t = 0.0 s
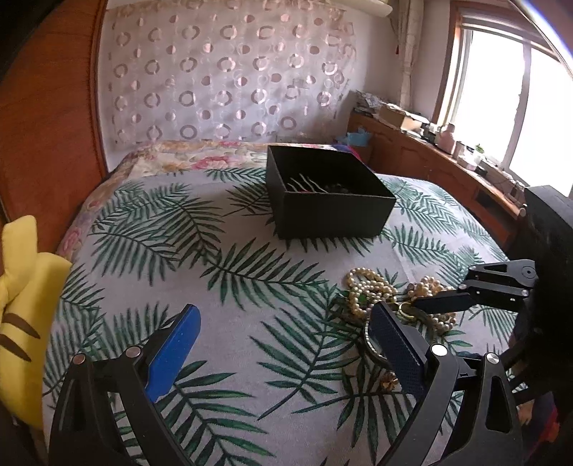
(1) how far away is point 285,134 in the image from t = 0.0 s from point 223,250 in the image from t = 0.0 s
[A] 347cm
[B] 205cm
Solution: B
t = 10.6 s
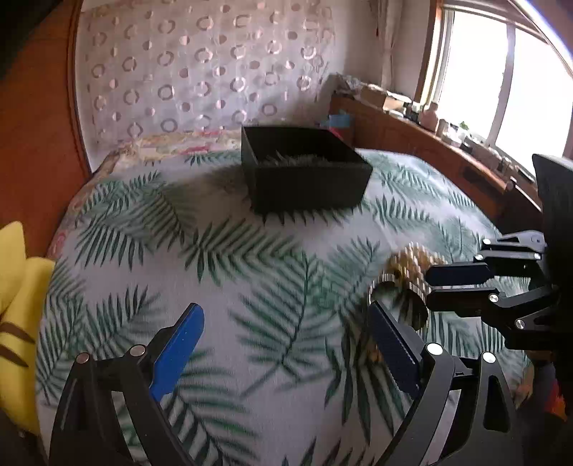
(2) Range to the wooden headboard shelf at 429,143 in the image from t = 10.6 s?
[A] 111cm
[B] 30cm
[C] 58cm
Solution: A
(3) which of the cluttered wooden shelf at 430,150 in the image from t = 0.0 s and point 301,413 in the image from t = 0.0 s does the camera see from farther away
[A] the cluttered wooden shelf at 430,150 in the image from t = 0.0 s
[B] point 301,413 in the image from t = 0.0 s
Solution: A
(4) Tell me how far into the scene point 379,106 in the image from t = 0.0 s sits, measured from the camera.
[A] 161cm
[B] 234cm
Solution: A
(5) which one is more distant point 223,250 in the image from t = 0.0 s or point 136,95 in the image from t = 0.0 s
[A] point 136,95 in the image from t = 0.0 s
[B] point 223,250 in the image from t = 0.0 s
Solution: A
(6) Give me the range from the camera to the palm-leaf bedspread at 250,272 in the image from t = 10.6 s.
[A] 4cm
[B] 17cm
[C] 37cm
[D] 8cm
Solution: B
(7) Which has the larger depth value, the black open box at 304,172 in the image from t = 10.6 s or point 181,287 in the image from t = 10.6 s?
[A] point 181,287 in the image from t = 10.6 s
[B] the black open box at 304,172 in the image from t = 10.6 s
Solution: B
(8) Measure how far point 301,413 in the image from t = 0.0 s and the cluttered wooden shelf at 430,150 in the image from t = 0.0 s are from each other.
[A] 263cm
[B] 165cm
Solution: B
